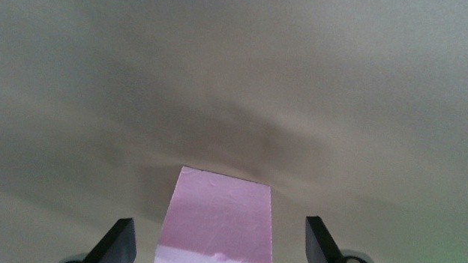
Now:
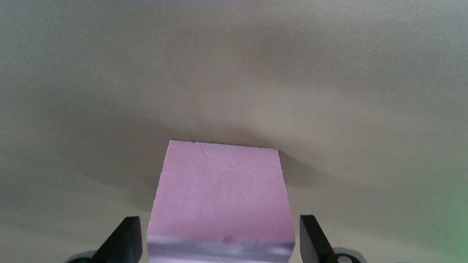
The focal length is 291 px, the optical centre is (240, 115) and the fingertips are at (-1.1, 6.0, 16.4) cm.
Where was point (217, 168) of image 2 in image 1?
[218, 196]
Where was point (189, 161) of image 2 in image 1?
[196, 187]
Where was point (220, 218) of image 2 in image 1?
[215, 239]
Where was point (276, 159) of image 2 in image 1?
[267, 195]
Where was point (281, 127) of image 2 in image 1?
[276, 168]
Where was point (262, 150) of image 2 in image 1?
[258, 185]
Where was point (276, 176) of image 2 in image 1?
[265, 210]
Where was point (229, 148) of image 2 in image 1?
[230, 180]
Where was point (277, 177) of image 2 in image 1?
[266, 210]
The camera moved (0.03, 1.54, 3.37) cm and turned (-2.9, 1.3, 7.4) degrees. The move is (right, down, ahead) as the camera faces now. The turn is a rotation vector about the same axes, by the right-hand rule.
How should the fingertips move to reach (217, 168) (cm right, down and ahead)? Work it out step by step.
Same point in image 1: (218, 196)
Lens distortion: small
Without the rotation = (218, 196) rotated by (2.9, -1.3, -7.4) degrees = (221, 183)
Parallax in y = 183 - 168 = 15 px
Pixels from centre = 183 - 115 = 68 px
Depth = (focal length * move down - pixels from centre * move ahead) / parallax = (291 * 1.54 - 68 * 3.37) / 15 = (448.14 - 229.16) / 15 = 218.98 / 15 = 14.6 cm
Right of the camera = (x - centre x) * depth / focal length = (217 - 240) * 14.6 / 291 = -1.2 cm
Down from the camera = (y - centre y) * depth / focal length = (168 - 115) * 14.6 / 291 = 2.7 cm
Offset = (right, down, depth) - fingertips = (-1.2, 2.7, 14.6) - (-1.1, 6.0, 16.4) = (-0.1, -3.3, -1.8) cm
Between the fingers? no
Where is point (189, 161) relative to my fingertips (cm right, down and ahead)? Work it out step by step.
Same point in image 1: (196, 187)
Lens distortion: small
Without the rotation = (196, 187) rotated by (2.9, -1.3, -7.4) degrees = (198, 177)
Parallax in y = 177 - 161 = 16 px
Pixels from centre = 177 - 115 = 62 px
Depth = (focal length * move down - pixels from centre * move ahead) / parallax = (291 * 1.54 - 62 * 3.37) / 16 = (448.14 - 208.94) / 16 = 239.2 / 16 = 14.9 cm
Right of the camera = (x - centre x) * depth / focal length = (189 - 240) * 14.9 / 291 = -2.6 cm
Down from the camera = (y - centre y) * depth / focal length = (161 - 115) * 14.9 / 291 = 2.4 cm
Offset = (right, down, depth) - fingertips = (-2.6, 2.4, 14.9) - (-1.1, 6.0, 16.4) = (-1.5, -3.6, -1.5) cm
Between the fingers? no
